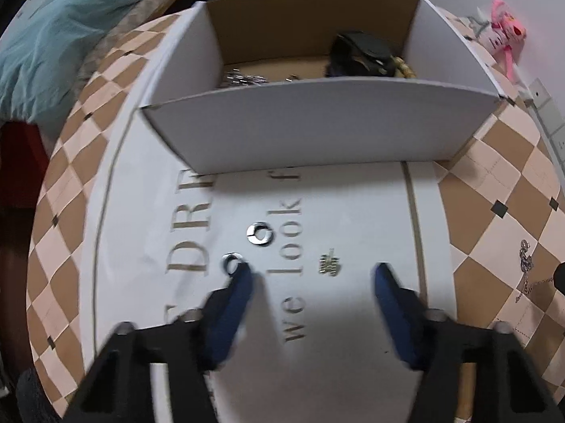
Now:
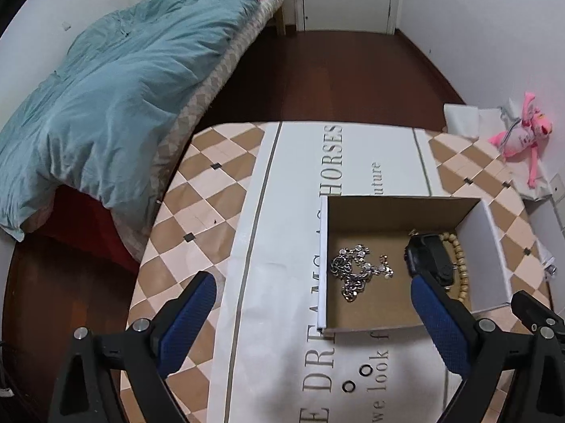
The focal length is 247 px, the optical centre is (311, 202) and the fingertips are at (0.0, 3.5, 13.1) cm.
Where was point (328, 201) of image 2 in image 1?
[207, 6]
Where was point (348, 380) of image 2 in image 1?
[232, 253]
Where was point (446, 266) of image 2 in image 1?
[372, 46]
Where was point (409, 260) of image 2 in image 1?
[330, 75]
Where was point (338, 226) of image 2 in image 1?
[230, 53]
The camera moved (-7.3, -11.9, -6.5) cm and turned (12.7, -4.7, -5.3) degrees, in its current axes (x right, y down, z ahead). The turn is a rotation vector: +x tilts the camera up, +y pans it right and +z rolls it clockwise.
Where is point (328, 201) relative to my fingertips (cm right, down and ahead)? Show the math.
Match in image 1: (207, 6)
Lens distortion: too large to triangulate
Estimated depth: about 23.4 cm
Right of the camera = (x - centre x) * depth / focal length = (328 - 311) * 23.4 / 247 = 1.6 cm
Down from the camera = (y - centre y) * depth / focal length = (201 - 202) * 23.4 / 247 = -0.1 cm
Offset = (right, down, depth) - fingertips = (1.6, -0.1, 23.4) - (0.0, 3.5, 13.1) = (1.6, -3.6, 10.3) cm
Between the fingers? no
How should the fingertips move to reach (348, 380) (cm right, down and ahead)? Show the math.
Match in image 1: (232, 253)
Lens distortion: too large to triangulate
Estimated depth: about 19.2 cm
Right of the camera: about 3.6 cm
Down from the camera: about 17.3 cm
Offset = (right, down, depth) - fingertips = (3.6, 17.3, 19.2) - (0.0, 3.5, 13.1) = (3.6, 13.8, 6.1) cm
Between the fingers? no
